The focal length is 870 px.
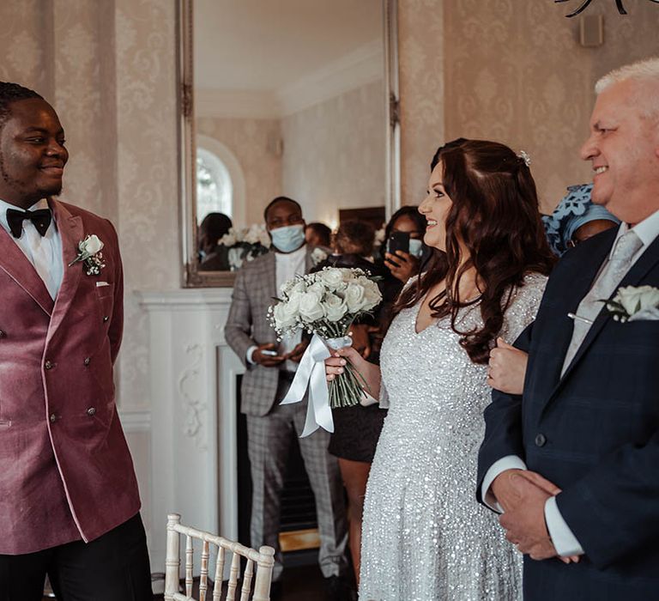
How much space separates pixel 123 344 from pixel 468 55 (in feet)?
8.43

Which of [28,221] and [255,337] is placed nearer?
[28,221]

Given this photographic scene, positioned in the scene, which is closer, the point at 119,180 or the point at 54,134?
the point at 54,134

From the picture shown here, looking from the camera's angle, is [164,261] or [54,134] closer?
[54,134]

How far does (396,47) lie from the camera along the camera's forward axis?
448 centimetres

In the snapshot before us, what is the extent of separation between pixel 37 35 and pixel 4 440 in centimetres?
290

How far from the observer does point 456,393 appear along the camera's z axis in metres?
2.06

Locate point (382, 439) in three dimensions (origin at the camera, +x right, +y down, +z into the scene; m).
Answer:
(0.13, 0.35, 2.20)

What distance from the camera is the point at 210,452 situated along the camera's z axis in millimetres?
4246

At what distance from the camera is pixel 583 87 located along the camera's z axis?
5.29 meters

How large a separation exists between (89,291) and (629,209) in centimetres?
134

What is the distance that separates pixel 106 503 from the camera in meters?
2.15

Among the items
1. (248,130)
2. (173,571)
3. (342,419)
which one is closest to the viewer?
(173,571)

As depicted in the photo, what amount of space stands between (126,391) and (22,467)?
7.32 feet

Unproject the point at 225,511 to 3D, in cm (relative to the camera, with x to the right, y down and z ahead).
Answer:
(-52, 104, 432)

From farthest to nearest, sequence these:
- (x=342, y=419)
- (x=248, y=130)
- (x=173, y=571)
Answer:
(x=248, y=130) → (x=342, y=419) → (x=173, y=571)

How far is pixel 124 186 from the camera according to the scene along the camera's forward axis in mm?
4160

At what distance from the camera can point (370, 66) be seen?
4.54 meters

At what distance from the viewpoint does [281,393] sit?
160 inches

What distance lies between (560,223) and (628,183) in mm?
1235

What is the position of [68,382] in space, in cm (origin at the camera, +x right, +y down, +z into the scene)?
(-64, 20, 213)

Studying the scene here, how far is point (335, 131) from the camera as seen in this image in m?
4.54

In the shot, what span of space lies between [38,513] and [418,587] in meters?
0.91
